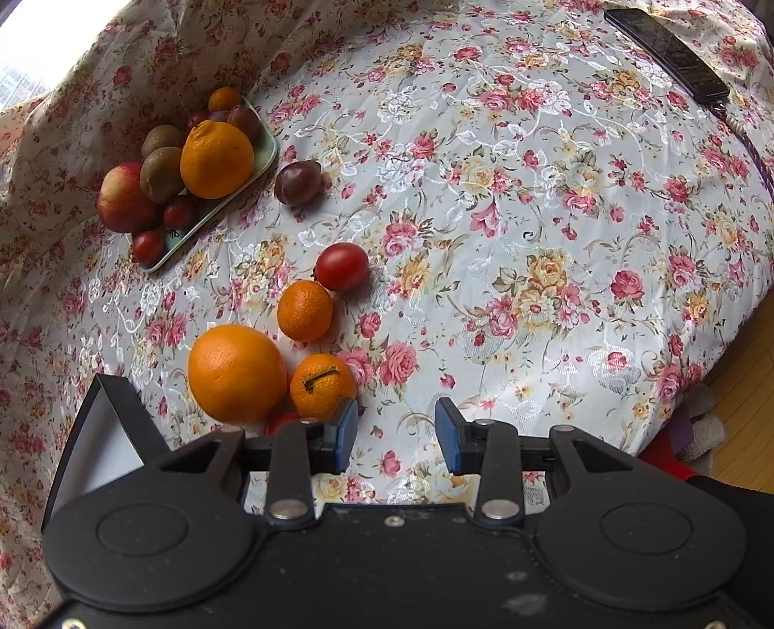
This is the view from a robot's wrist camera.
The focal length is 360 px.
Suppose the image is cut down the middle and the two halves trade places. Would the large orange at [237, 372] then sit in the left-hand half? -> No.
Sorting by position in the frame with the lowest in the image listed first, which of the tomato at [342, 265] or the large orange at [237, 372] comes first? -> The large orange.
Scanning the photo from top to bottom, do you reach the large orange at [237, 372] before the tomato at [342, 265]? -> No.
